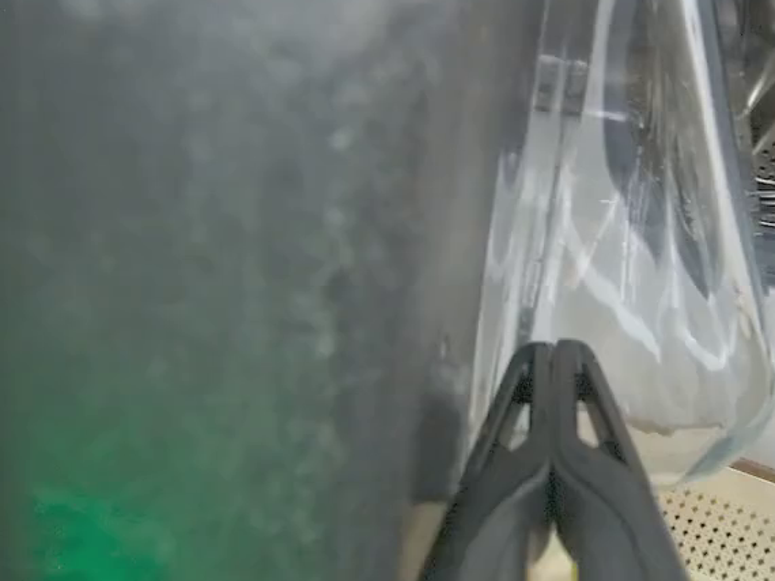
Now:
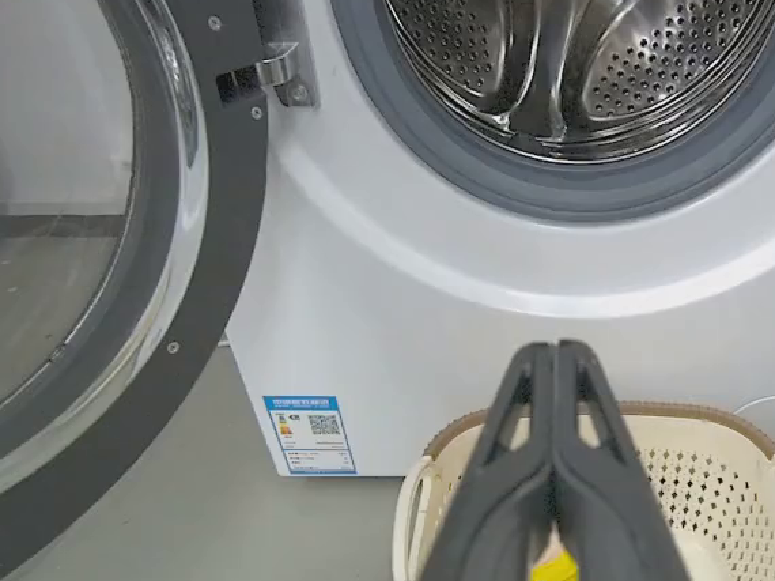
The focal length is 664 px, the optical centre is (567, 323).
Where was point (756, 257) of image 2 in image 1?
out of view
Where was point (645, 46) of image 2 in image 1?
out of view
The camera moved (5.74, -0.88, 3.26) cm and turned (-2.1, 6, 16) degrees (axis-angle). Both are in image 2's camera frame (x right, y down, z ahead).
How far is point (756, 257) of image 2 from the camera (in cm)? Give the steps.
In image 1: out of view, so can't triangulate
Estimated depth ≈ 53.0 cm
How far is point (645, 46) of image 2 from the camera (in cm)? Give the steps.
In image 1: out of view, so can't triangulate
Estimated depth ≈ 80.3 cm
